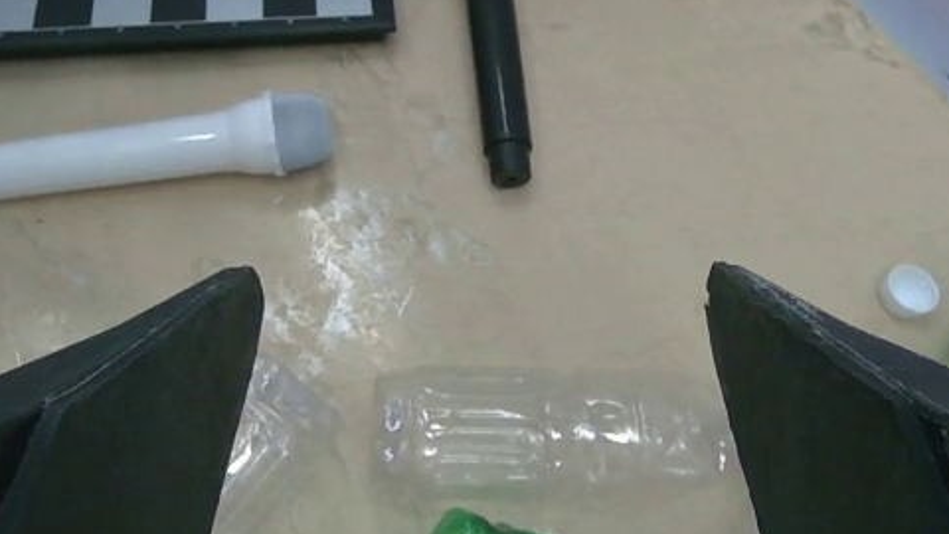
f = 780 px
Operator: would the white cap located at (910, 287) be more than 5 centimeters across
True or false?
Robot: False.
Operator: Measure the white cap located at (910, 287) to the bottle located at (461, 430), straight line. Answer in cm.
Robot: 28.2
